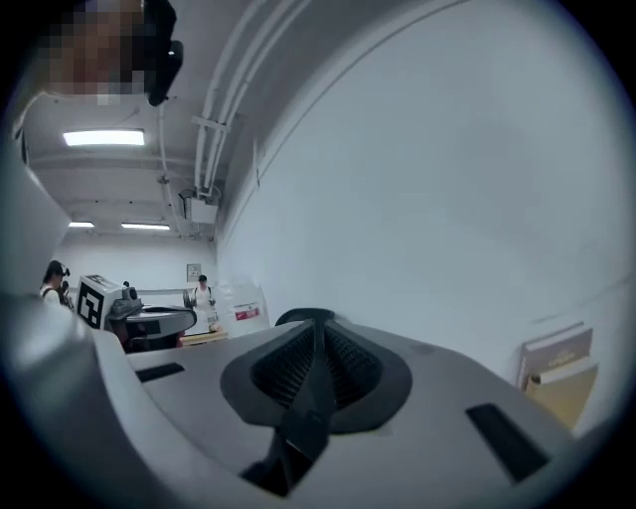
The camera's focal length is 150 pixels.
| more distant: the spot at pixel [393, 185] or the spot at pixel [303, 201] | The spot at pixel [303, 201]. |
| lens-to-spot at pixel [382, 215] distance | 40.5 centimeters. |
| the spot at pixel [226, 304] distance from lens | 95.6 centimeters. |
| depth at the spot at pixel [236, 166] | 204.2 centimeters. |
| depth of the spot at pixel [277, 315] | 92.1 centimeters. |
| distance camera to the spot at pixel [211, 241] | 462.5 centimeters. |
